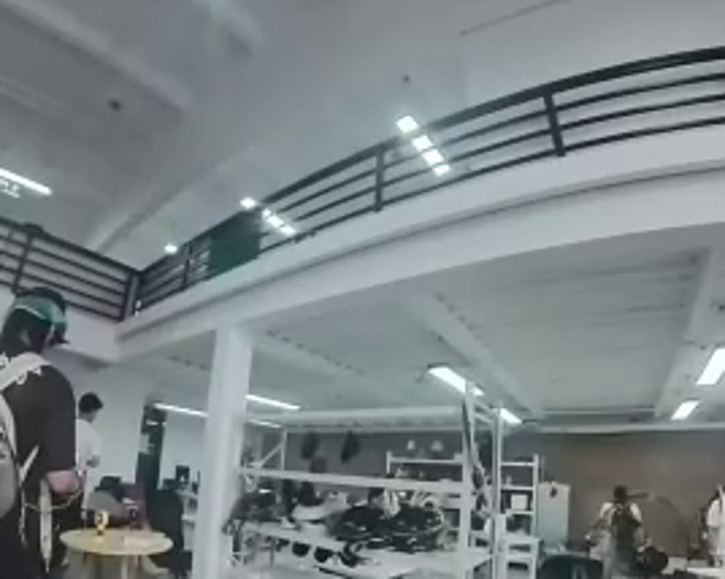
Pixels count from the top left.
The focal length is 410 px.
Work out whether the spot at [591, 234] or the spot at [336, 244] is the more distant one.
Answer: spot at [336, 244]
Would the spot at [404, 550] be more than 4 ft from the camera in this shot? (yes/no)
Answer: Yes
How long would a straight line from the spot at [404, 244] to the spot at [620, 174] be in feet?
Answer: 5.3
The spot at [371, 185] — depth in feet?
Answer: 14.9
For this image, determine the depth of the spot at [404, 244]. Give it in feet.
Answer: 10.9
